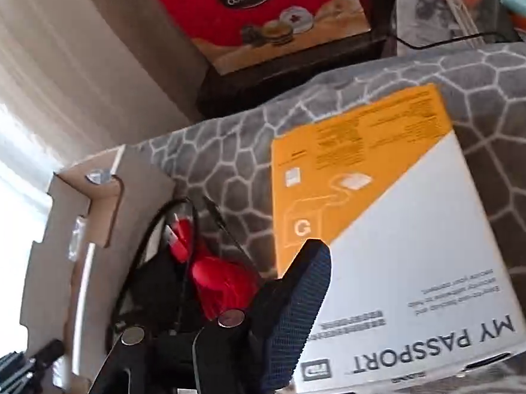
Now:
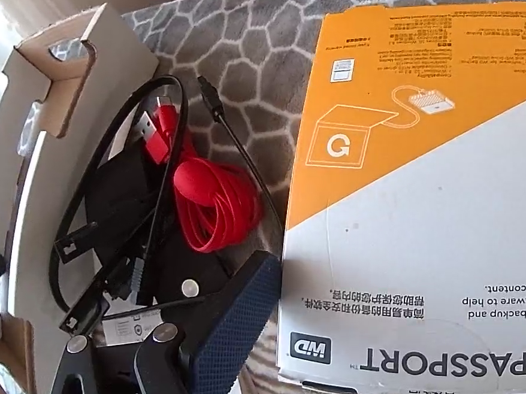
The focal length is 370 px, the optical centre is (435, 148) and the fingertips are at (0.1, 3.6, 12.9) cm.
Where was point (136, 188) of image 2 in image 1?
[168, 281]
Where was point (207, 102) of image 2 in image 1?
[212, 215]
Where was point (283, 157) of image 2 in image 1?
[271, 250]
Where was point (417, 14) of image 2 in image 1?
[334, 123]
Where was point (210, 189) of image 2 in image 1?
[219, 278]
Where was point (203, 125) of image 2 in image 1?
[213, 231]
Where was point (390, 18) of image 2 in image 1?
[317, 131]
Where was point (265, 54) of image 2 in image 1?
[252, 171]
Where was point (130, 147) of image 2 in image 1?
[160, 251]
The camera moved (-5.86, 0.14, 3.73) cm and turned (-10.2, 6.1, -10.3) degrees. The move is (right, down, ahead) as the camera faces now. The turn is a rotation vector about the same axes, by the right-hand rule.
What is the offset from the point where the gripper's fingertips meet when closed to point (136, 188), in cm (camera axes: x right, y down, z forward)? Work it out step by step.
Match in image 1: (168, 281)
Lens distortion: too large to triangulate
Estimated depth ≈ 13.5 cm
Right of the camera ≈ -14.5 cm
Down from the camera ≈ 1.9 cm
From the fingertips = (right, down, depth) − fingertips = (-14.5, 1.9, 13.5) − (0.1, 3.6, 12.9) = (-14.6, -1.7, 0.6) cm
If I closed now, would that point be between the fingertips? no
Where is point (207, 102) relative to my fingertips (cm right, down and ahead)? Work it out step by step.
Match in image 1: (212, 215)
Lens distortion: too large to triangulate
Estimated depth ≈ 15.9 cm
Right of the camera ≈ -11.4 cm
Down from the camera ≈ -2.3 cm
From the fingertips = (right, down, depth) − fingertips = (-11.4, -2.3, 15.9) − (0.1, 3.6, 12.9) = (-11.5, -5.9, 3.0) cm
If I closed now, would that point be between the fingertips? no
